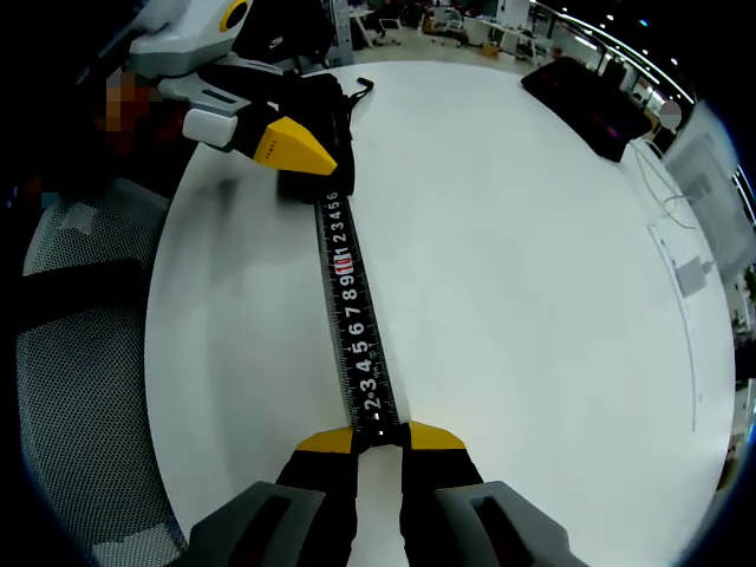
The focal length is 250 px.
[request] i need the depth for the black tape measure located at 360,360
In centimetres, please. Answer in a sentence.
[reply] The distance from the camera to the black tape measure located at 360,360 is 11.9 cm.
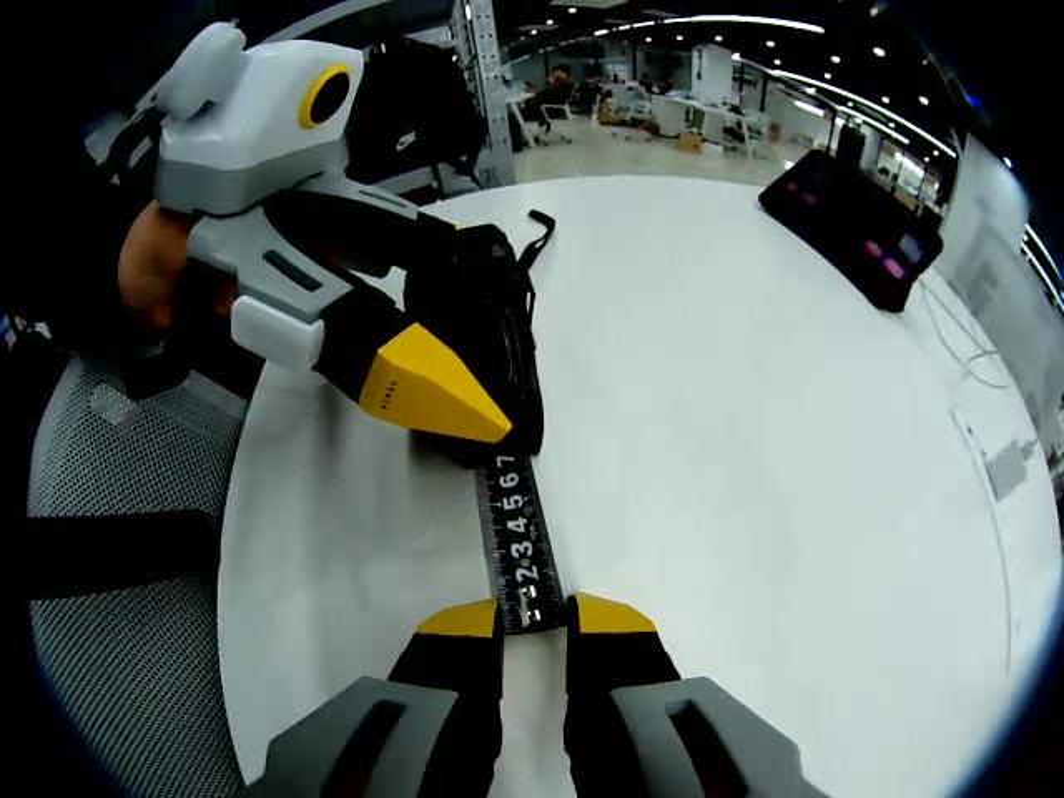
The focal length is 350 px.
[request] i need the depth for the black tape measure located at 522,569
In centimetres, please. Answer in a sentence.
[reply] The distance from the camera to the black tape measure located at 522,569 is 11.3 cm.
